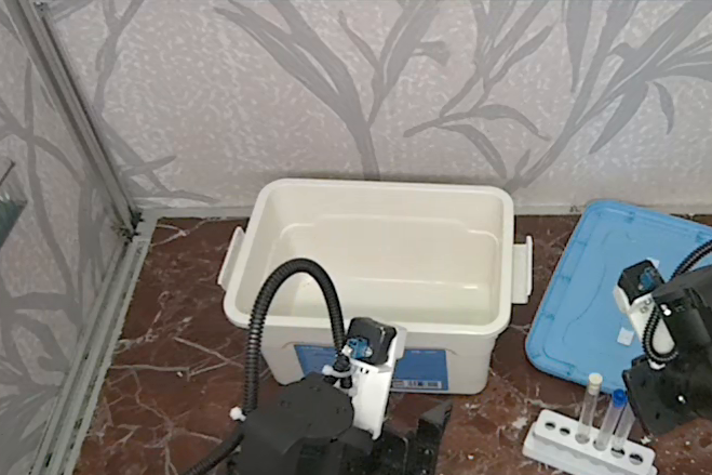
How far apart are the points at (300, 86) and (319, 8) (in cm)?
12.7
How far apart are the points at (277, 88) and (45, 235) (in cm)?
37.1
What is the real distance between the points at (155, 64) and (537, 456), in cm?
72.8
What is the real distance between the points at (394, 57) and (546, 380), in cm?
48.1
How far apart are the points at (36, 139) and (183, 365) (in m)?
0.355
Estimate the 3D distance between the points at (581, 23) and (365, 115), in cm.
33.4
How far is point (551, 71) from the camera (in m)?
1.102
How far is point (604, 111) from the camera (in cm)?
116.0
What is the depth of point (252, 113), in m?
1.147
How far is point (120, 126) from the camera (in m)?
1.154
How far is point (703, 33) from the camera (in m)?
1.063
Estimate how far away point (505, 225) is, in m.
0.997
